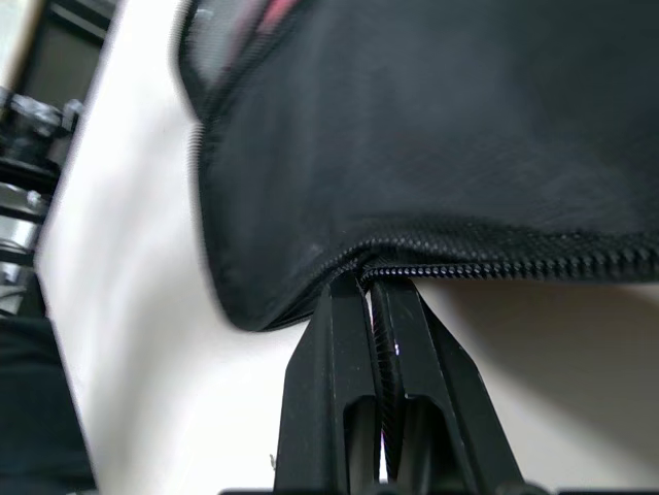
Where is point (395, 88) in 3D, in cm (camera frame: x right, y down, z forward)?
(2.1, -4.7, 11.9)

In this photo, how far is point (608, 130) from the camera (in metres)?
0.085

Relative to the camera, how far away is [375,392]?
62 mm

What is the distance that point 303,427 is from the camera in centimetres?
5.8

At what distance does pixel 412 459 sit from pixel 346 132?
0.093m

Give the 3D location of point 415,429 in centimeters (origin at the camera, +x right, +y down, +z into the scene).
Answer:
(1.4, 2.8, 6.2)

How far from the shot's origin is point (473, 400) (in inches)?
2.46

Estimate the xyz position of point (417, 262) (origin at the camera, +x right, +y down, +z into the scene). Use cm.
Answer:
(2.0, 0.3, 8.6)

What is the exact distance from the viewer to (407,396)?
0.062 meters

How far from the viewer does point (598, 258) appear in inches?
2.77

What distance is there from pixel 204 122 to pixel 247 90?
4.1cm

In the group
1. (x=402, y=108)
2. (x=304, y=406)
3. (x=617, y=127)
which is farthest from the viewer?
(x=402, y=108)

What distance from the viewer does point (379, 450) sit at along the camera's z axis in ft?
0.205

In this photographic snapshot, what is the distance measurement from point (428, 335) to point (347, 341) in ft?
0.047

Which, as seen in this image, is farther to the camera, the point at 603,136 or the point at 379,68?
the point at 379,68

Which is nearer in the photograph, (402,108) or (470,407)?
(470,407)

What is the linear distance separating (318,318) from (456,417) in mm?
29

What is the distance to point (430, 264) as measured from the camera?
0.084 m

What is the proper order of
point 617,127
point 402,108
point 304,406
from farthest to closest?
point 402,108 > point 617,127 > point 304,406

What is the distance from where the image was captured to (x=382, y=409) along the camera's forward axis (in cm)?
6.8

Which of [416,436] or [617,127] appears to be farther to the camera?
[617,127]
